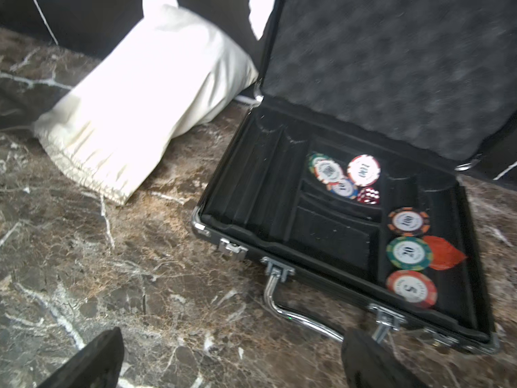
Q1. In the image from the wrist camera, what shift lines the gripper up on the bag at (x=147, y=105)? A rough figure will do. Say it as you would aloud.
A1. Left one hundred three millimetres, up seventy millimetres.

Q2. if the hand moves 130 millimetres straight ahead, does it still fall short of the open black case at (x=400, y=70)
Reply YES or NO.
A2. YES.

Q3. Please tell me how far I should go up or down in the tool frame to center on the open black case at (x=400, y=70). A rough figure will do. Say it as you would aloud.
A3. Up one hundred four millimetres.

